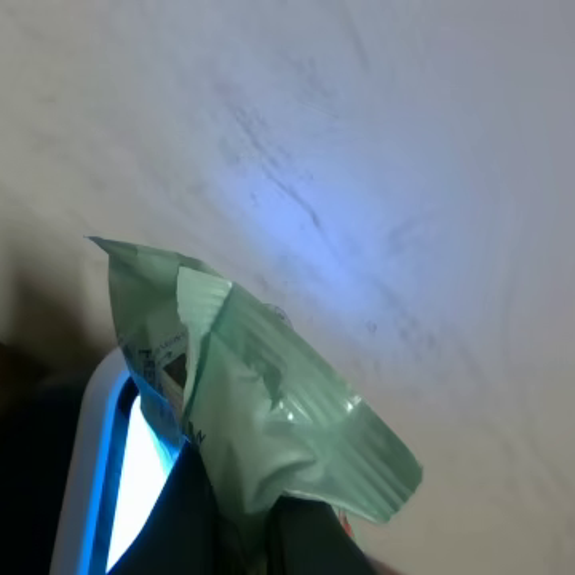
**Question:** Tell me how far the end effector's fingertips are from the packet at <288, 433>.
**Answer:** 23 millimetres

